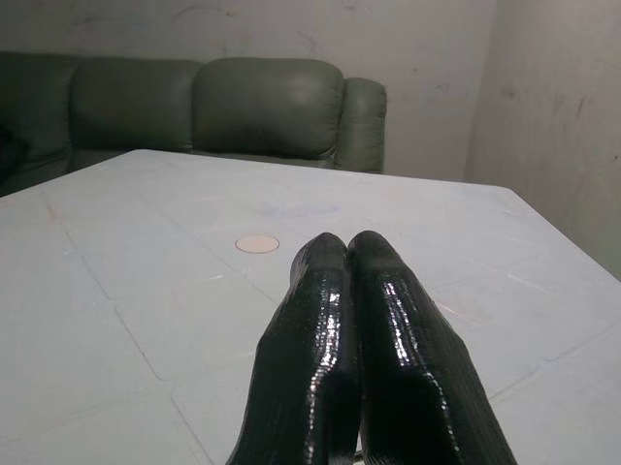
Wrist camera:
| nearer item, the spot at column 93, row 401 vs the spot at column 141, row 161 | the spot at column 93, row 401 |
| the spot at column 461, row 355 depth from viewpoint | 6 centimeters |
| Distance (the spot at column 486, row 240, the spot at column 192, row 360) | 38 centimeters |
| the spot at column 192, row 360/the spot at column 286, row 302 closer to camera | the spot at column 286, row 302 |
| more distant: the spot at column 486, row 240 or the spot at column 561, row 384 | the spot at column 486, row 240 |
